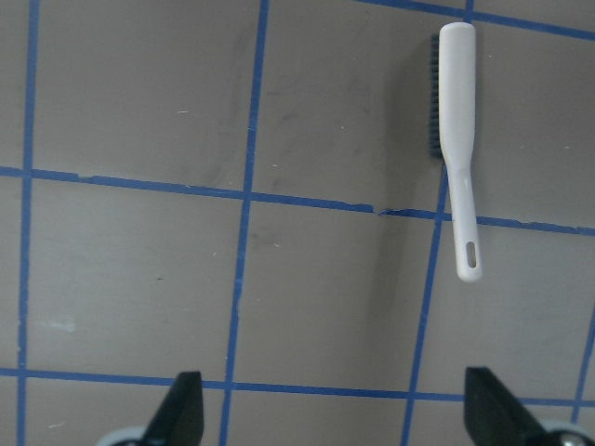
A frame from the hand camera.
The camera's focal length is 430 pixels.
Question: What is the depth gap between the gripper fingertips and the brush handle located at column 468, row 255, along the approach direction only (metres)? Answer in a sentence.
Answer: Projected onto the approach axis, the distance from the fingertips to the brush handle located at column 468, row 255 comes to 0.316 m.

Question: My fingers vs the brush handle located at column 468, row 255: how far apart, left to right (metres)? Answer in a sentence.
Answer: In the left-right direction, the brush handle located at column 468, row 255 is displaced from the claw by 0.171 m right.

